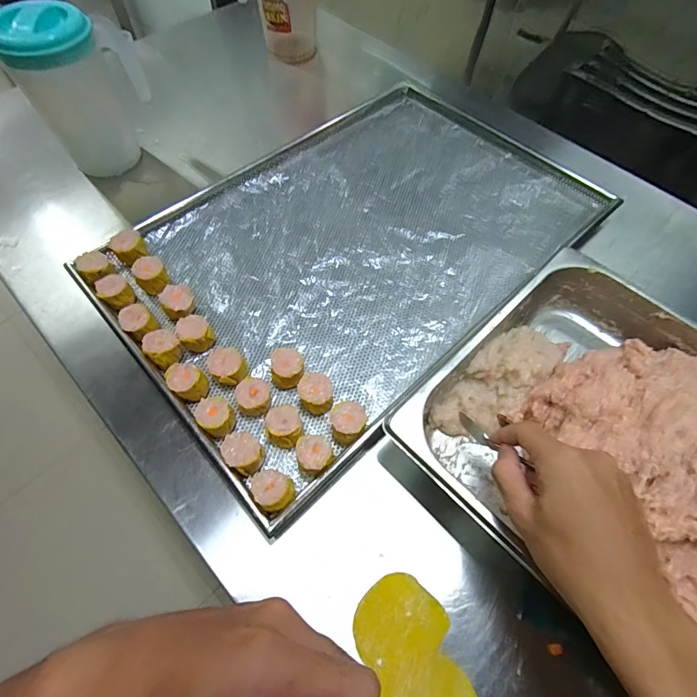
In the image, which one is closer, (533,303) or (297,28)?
(533,303)

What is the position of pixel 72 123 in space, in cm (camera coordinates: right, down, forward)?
(-38.5, -31.3, 56.0)

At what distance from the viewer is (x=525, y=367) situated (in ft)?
1.368

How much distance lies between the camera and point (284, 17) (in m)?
0.734

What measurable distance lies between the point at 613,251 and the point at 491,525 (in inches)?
18.07

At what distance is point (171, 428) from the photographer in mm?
433

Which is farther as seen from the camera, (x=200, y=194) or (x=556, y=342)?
(x=200, y=194)

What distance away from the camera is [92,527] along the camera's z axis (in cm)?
160.8

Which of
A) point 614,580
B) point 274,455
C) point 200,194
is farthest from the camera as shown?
point 200,194

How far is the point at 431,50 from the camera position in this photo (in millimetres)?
1352

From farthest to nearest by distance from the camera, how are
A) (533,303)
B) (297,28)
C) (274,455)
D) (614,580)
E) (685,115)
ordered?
(685,115) > (297,28) > (533,303) > (274,455) > (614,580)

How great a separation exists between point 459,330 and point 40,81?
61.3cm

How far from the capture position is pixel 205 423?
1.306ft

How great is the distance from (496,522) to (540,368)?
17.4 cm

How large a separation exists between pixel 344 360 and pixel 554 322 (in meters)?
0.269

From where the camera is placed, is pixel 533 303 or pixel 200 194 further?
pixel 200 194

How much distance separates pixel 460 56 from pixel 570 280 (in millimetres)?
1314

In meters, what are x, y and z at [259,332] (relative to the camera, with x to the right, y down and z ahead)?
(-0.108, -0.019, 0.485)

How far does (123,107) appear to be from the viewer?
0.596m

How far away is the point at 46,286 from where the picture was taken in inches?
20.81

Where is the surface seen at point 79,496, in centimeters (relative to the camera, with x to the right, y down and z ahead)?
(-102.8, 56.7, 153.9)

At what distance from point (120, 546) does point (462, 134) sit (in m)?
1.944

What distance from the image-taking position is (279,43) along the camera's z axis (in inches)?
30.77
